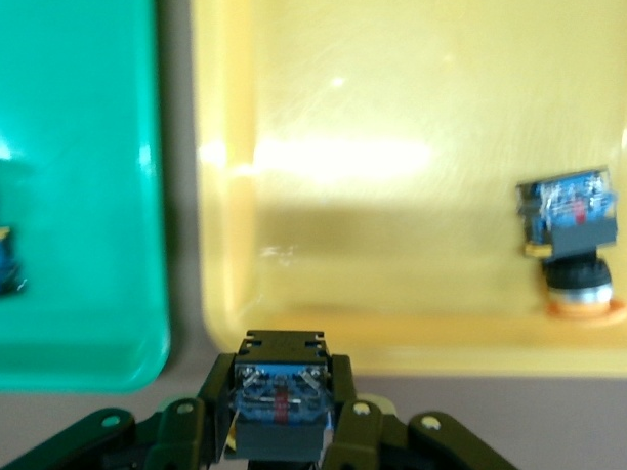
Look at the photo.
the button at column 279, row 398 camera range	0.134 m.
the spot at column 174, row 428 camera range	0.107 m.
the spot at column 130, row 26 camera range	0.221 m.
